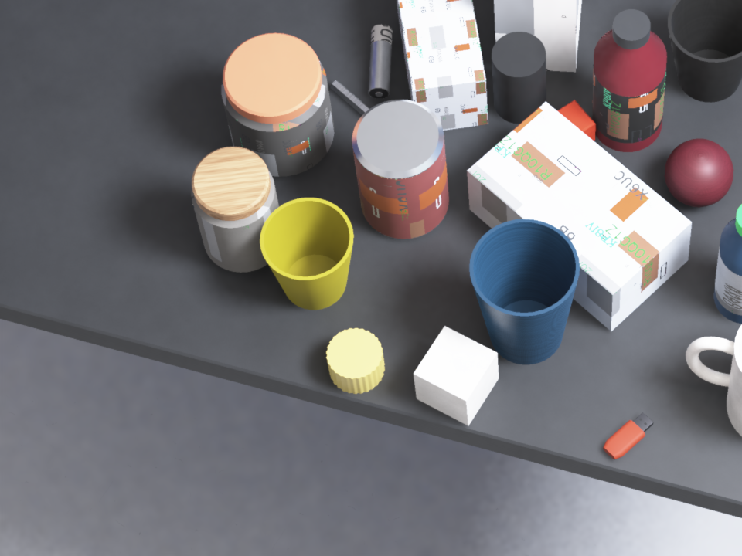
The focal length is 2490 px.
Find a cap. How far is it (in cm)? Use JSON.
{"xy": [355, 361], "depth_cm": 199.5}
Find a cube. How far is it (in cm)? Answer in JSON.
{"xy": [456, 375], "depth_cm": 196.2}
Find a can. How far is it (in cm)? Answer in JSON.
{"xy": [401, 168], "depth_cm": 198.1}
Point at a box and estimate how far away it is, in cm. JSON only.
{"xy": [586, 208], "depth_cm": 200.2}
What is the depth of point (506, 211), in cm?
202.2
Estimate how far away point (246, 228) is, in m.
2.002
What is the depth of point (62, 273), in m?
2.084
